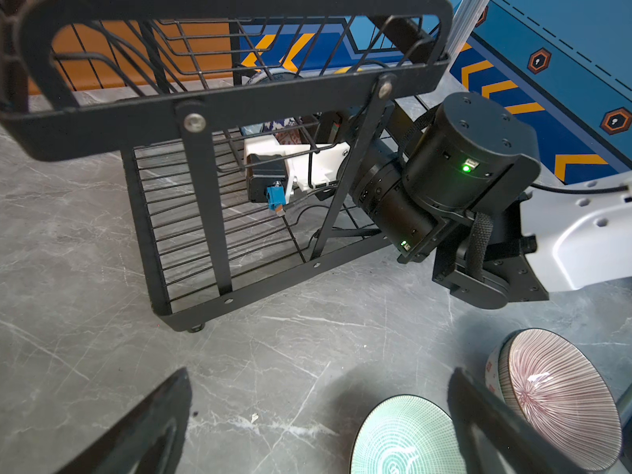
Query: Find the depth of the spot at [413, 322]. I need it in meters. Reply in plain English.
Result: 0.343 m, roughly.
Query: Work out how far the spot at [412, 269] is from the camera's viewpoint. I need it in meters. Reply in plain English.
Result: It's about 0.380 m away.
Query: How far off is the spot at [256, 286] from whoever took this picture in meters? Reply in plain English.
Result: Close to 0.266 m.
Query: How far away from the viewer does the spot at [200, 123] sit in meters? Reply in plain English.
Result: Close to 0.107 m.
Query: From the camera, how far is the spot at [49, 374] in meters? Reply in plain English.
Result: Maybe 0.252 m.
